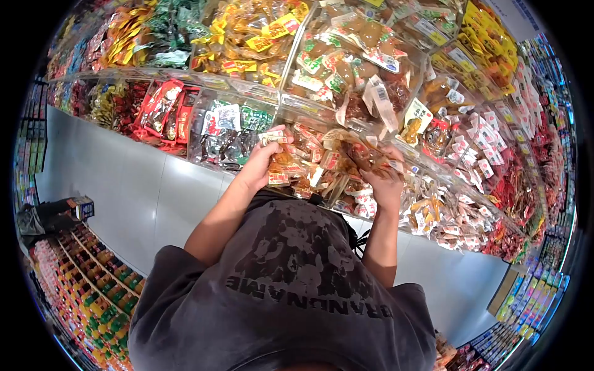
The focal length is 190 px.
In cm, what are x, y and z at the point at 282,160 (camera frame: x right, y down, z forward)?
(-4.0, -5.6, 41.5)

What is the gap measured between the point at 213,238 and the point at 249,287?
6.93 inches

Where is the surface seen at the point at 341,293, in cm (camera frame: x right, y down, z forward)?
(5.5, 14.6, 22.2)

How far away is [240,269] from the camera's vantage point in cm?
22.4

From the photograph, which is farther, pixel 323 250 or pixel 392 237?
pixel 392 237

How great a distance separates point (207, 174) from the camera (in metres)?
2.24

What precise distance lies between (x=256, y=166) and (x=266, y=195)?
0.18 m

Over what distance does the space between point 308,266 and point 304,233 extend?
0.09 m

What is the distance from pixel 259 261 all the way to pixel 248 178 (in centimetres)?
19.4

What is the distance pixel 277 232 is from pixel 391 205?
234 millimetres

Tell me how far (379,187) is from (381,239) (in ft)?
0.39

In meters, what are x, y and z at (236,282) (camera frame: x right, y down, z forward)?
(-0.078, 0.116, 0.198)

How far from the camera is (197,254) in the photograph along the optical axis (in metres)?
0.32

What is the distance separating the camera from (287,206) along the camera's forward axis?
42.9cm

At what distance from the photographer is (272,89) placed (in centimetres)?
37.6

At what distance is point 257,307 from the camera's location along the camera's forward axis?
0.17 metres

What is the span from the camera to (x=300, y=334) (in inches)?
6.13

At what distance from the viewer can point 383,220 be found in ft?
1.21

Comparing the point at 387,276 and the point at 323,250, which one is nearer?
the point at 323,250

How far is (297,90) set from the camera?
1.269 ft
